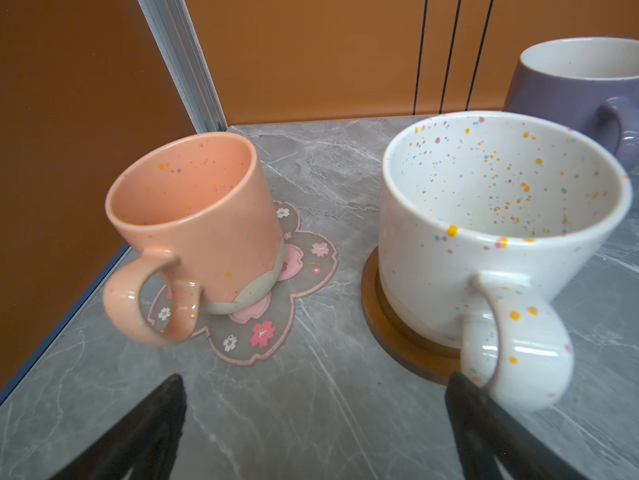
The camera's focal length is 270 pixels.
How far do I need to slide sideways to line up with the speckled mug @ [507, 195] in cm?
11.3 centimetres right

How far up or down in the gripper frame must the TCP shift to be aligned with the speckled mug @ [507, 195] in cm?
3.7 centimetres up

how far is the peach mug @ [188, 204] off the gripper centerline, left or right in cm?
9.7 centimetres left

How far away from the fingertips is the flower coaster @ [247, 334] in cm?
10.9 centimetres

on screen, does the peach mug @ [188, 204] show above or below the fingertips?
above

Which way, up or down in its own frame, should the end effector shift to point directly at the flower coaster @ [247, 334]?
down

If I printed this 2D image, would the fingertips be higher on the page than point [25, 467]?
yes

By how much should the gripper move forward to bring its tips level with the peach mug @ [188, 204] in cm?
13.8 centimetres

